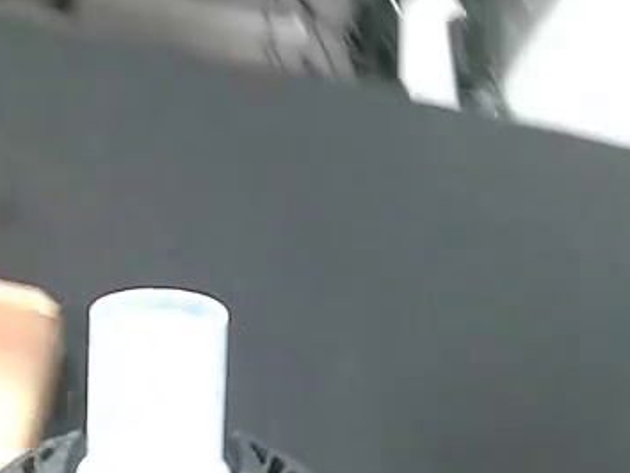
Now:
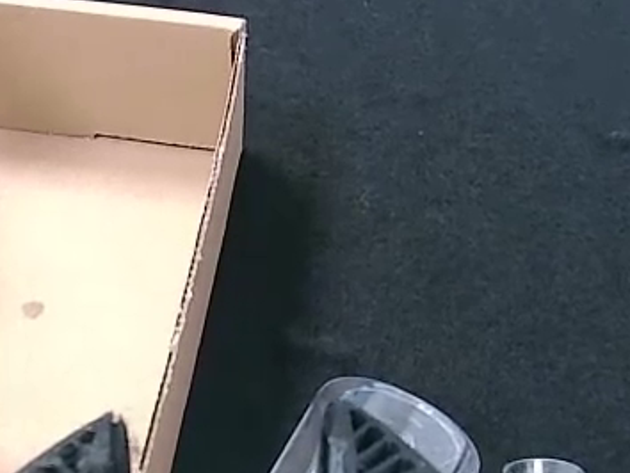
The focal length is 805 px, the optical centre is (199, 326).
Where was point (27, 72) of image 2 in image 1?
out of view
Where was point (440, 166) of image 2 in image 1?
hidden
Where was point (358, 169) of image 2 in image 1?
hidden
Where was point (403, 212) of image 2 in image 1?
hidden
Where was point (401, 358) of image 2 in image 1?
out of view
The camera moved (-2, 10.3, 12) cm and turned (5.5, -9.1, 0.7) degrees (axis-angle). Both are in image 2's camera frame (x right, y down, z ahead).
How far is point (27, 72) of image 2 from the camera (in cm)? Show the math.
Match in image 1: out of view, so can't triangulate
Depth ≈ 24.7 cm
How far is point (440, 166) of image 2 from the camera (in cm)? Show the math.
Match in image 1: hidden, so can't triangulate
Depth ≈ 26.3 cm
